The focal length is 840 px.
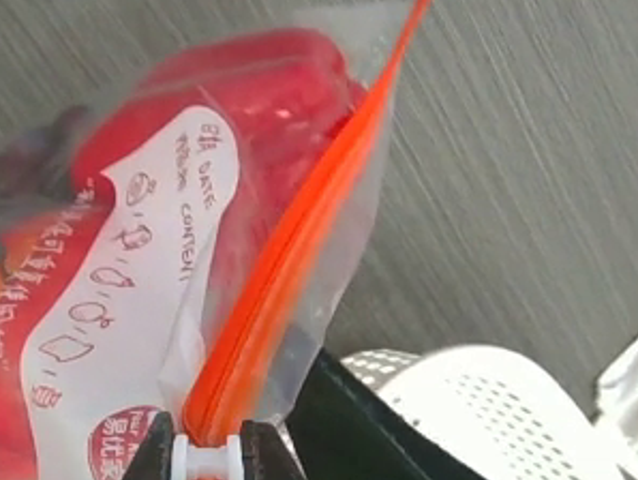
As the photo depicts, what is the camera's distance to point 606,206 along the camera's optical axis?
0.513 meters

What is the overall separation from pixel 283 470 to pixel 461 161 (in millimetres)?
361

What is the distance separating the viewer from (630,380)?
20.83 inches

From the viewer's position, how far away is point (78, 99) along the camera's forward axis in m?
0.365

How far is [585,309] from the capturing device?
520mm

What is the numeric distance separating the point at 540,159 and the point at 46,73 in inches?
10.66

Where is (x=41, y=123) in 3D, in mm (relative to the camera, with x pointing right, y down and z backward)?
(-120, -50, -360)

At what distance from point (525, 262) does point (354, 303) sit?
11.1 cm

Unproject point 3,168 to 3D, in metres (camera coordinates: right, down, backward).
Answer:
(-0.134, -0.030, -0.350)

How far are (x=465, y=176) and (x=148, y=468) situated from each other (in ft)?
1.205

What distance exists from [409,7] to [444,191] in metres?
0.095

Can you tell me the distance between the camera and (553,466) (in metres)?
0.450

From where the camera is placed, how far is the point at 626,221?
1.712ft

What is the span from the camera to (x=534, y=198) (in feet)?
1.600

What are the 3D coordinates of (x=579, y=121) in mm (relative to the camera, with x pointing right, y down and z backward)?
(143, -64, -493)

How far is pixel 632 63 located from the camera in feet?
1.651

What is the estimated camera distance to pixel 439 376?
375mm

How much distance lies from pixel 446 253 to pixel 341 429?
0.286m
